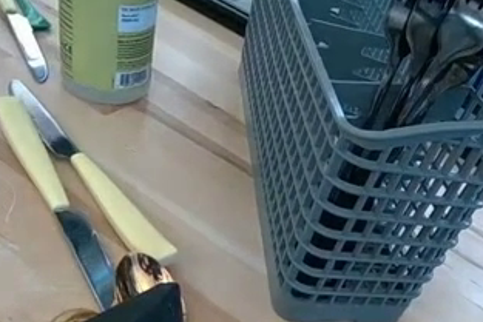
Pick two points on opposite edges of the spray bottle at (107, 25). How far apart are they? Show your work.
Actual size ≈ 6.6 cm
Edge pixels: (59, 25), (155, 25)
Size in the image = 155 - 59 = 96 px
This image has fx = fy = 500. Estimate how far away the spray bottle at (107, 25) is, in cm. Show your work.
Distance from the camera = focal length · actual size / size in the image = 500 · 6.6 / 96 = 34.4 cm
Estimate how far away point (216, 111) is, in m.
0.434
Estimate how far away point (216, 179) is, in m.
0.368
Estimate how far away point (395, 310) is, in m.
0.303
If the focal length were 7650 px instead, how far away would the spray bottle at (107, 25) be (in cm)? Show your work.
Distance from the camera = focal length · actual size / size in the image = 7650 · 6.6 / 96 = 525.9 cm
